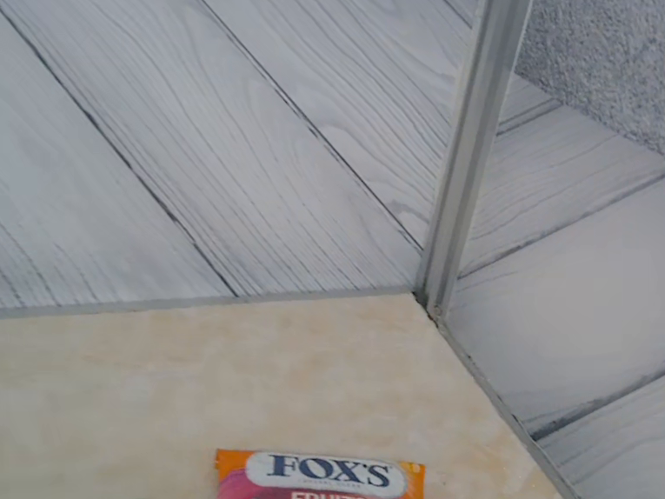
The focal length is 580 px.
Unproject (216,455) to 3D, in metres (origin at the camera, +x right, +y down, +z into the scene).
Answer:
(-0.073, 0.124, 0.370)

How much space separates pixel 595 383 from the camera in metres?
0.422

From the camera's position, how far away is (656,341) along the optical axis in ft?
1.260

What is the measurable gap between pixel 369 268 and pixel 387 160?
98 millimetres

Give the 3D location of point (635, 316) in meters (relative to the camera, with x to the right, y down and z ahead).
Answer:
(0.223, 0.045, 0.402)

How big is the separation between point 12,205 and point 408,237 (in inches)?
12.66

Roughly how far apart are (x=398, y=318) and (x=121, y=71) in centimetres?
28.0

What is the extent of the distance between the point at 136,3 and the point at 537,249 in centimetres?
34.3

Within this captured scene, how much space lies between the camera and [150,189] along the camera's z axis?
492 mm

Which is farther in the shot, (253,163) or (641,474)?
(253,163)

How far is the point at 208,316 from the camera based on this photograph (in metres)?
0.499

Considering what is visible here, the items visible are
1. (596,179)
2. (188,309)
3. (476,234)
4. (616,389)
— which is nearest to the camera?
(616,389)

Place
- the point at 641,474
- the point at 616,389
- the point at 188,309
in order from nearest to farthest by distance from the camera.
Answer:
1. the point at 641,474
2. the point at 616,389
3. the point at 188,309

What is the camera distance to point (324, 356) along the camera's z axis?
0.476 metres

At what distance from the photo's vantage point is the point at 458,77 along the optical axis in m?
0.530

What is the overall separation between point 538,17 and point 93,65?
0.346 meters

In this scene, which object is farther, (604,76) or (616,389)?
(604,76)

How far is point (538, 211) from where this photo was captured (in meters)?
0.496

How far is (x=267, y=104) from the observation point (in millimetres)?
495

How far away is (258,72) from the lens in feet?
1.590

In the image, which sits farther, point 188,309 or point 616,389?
point 188,309

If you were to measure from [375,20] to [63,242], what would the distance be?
0.948ft

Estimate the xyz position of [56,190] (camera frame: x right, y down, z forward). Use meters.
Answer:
(-0.196, -0.034, 0.474)
